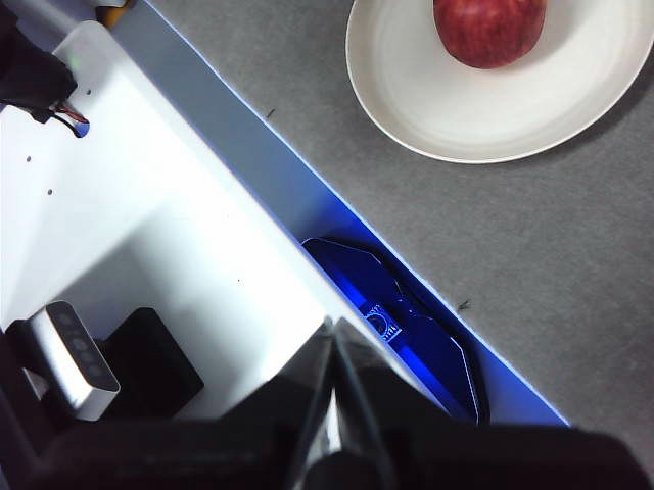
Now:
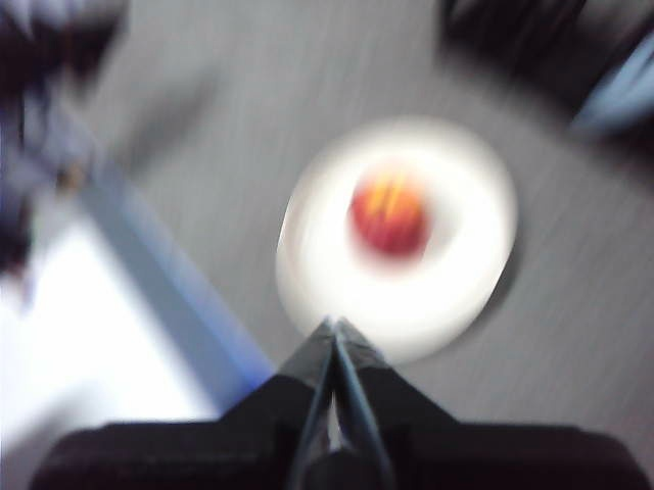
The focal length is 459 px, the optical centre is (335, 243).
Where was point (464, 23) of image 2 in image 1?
out of view
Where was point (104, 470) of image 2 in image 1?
on the gripper
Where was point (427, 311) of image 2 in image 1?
[536, 125]
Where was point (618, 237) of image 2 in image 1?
out of view
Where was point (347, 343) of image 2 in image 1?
on the gripper
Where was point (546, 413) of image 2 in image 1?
out of view
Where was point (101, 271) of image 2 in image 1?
[150, 101]
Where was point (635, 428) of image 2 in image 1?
out of view
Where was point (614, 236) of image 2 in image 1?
out of view
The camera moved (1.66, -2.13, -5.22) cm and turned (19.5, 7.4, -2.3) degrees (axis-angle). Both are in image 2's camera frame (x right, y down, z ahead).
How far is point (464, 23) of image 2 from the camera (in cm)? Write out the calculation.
In image 1: out of view, so can't triangulate
Depth by eye ≈ 48.0 cm
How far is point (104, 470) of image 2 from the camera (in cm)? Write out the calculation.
In image 1: it moves with the camera, so can't triangulate
Depth by eye ≈ 5.2 cm
